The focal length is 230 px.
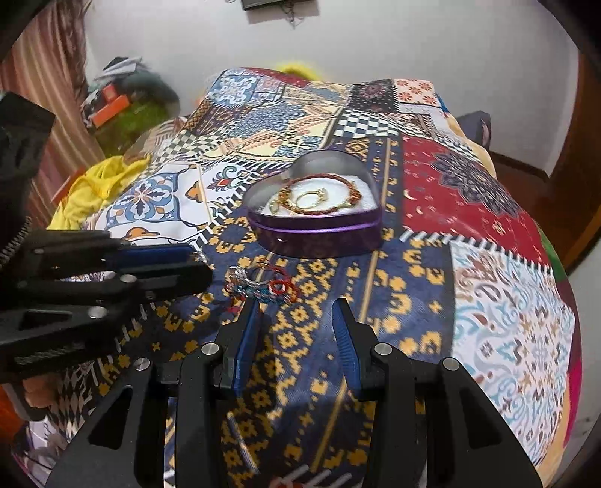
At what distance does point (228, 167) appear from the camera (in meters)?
0.259

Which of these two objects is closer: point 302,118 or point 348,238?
point 348,238

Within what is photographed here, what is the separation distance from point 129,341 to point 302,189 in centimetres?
17.0

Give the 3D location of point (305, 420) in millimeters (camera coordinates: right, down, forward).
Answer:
(6, 79, 86)

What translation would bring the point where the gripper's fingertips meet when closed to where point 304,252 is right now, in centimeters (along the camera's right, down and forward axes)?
(0.7, -3.4, 2.5)

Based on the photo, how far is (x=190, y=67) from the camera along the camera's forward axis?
111.8cm

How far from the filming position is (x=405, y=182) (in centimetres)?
19.1

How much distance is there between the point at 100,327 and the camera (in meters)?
0.058

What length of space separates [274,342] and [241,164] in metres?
0.215

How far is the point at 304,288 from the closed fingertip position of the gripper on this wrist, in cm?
1.9

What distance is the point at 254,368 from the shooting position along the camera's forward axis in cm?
10.9

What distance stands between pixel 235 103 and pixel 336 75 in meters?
0.930

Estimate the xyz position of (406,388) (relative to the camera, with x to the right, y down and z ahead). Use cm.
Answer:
(3.5, 4.3, 5.6)

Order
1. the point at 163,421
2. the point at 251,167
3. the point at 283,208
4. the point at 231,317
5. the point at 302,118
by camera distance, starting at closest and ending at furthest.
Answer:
the point at 163,421 → the point at 231,317 → the point at 283,208 → the point at 251,167 → the point at 302,118

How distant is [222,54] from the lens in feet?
3.412

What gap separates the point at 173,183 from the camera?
23.7 cm

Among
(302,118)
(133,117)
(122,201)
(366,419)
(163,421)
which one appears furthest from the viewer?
(133,117)

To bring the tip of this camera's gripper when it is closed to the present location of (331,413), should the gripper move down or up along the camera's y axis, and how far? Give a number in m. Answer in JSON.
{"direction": "down", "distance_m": 0.040}

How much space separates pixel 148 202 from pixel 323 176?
17.8 cm

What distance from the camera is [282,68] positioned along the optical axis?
1.094 m

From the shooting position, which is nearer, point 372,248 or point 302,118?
point 372,248

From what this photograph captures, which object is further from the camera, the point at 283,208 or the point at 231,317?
the point at 283,208

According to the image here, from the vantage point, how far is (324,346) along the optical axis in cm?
11.5

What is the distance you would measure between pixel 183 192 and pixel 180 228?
59 mm

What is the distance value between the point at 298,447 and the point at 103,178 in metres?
0.753

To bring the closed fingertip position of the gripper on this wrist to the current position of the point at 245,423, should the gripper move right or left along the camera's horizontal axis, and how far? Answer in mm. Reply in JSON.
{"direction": "left", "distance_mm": 24}

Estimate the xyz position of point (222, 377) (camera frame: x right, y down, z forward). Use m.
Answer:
(-0.024, 0.043, 0.067)
